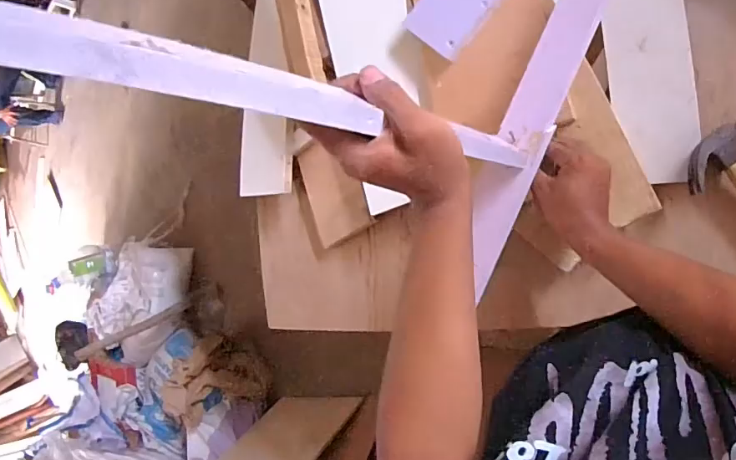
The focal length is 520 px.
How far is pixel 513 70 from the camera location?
660mm

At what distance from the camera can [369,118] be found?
1.138 feet

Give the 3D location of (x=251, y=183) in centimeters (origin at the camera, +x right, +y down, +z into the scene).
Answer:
(-21.9, -8.3, 94.1)

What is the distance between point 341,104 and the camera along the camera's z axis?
327mm

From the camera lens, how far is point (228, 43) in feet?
7.63

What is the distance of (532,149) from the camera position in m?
0.55

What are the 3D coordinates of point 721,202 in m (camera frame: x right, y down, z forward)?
(0.436, -0.033, 0.528)

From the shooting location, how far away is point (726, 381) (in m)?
0.34

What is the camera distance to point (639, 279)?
46.8 cm

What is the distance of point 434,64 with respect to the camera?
67.7 centimetres

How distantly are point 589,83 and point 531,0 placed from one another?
0.14 metres

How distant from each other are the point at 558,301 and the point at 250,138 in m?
0.62

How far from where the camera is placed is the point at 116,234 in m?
2.81

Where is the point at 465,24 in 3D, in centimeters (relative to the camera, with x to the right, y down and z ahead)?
(11.9, -27.0, 62.9)
